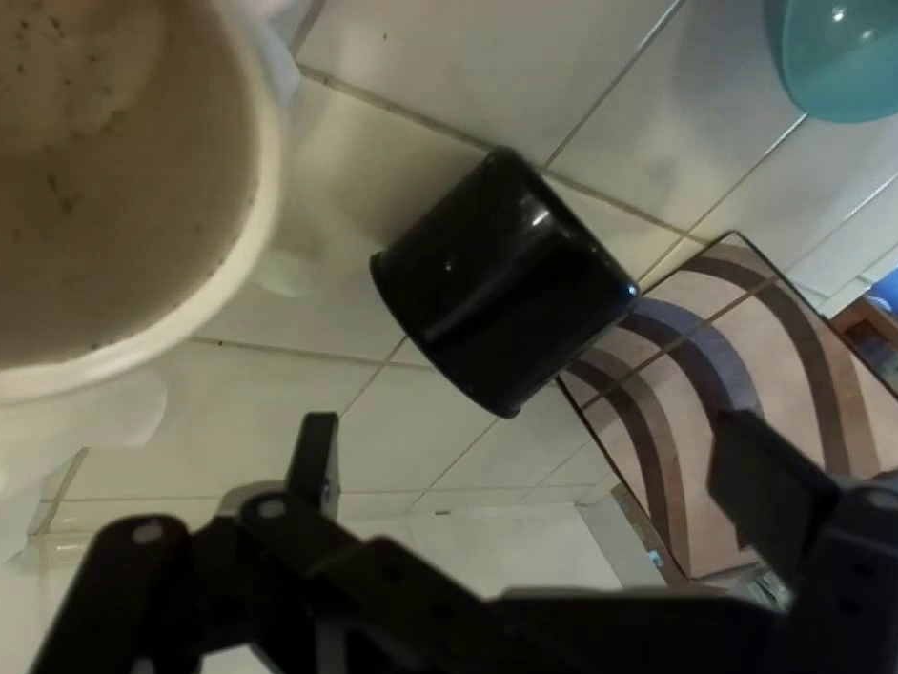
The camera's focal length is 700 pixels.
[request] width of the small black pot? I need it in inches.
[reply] 2.4 in
